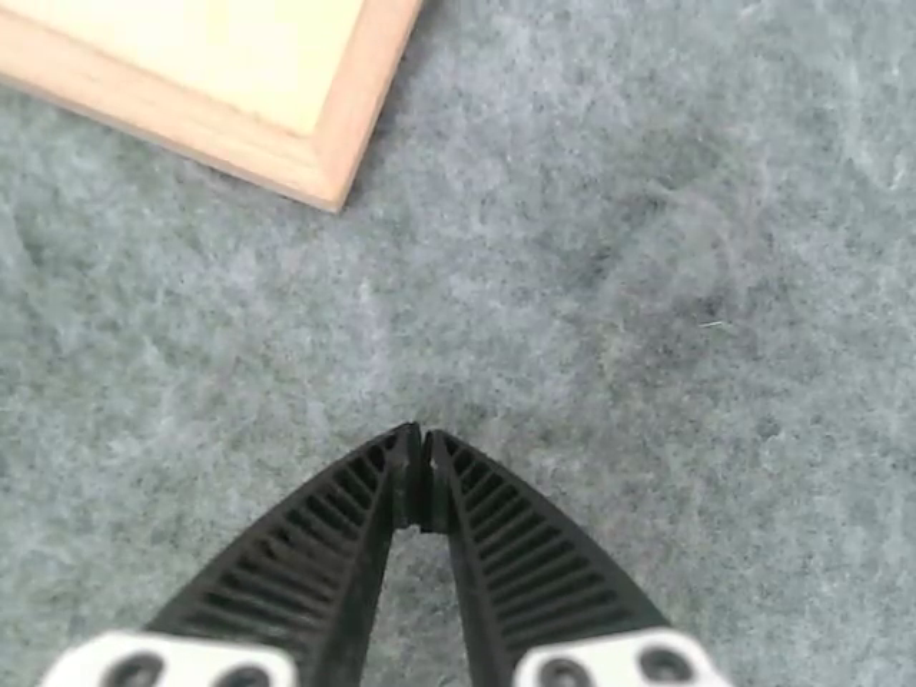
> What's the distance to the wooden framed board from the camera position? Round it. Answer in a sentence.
In this image, the depth of the wooden framed board is roughly 12 centimeters.
